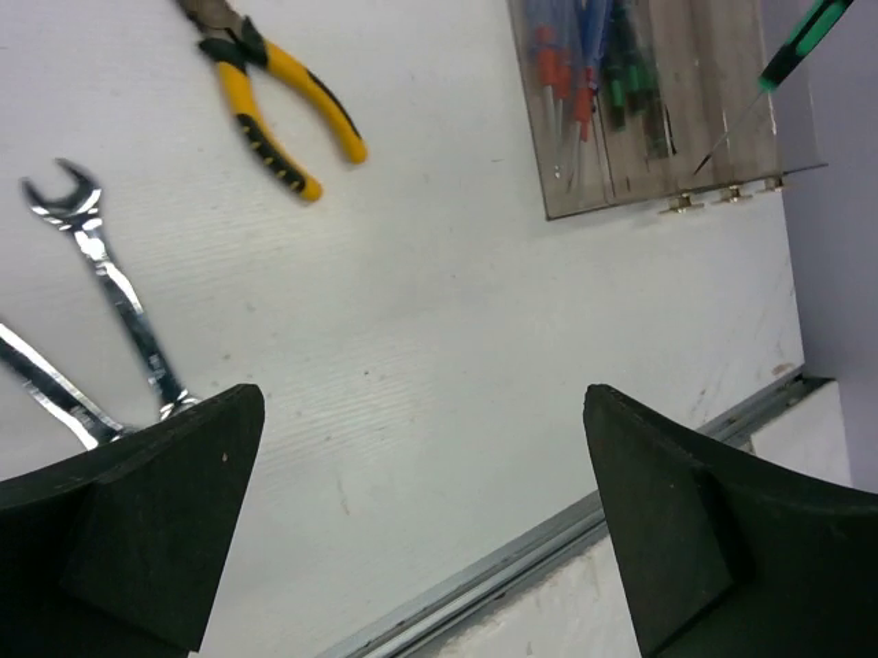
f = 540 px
With y measured upward from the image's bottom edge, which of the yellow-handled pliers near (233, 41) or the silver wrench near (96, 431) comes first when sorting by y descending? the yellow-handled pliers
Was the camera aimed too far right to have the yellow-handled pliers near (233, 41) centred? yes
Reading the photo left to right like a line of English text, do you come to the silver wrench near (96, 431) after or before the photo's centre? before
With image x growing to the right, if the target is the yellow-handled pliers near (233, 41) and the gripper is at the silver wrench near (96, 431), is the error (target x minus gripper x) negative or positive? positive
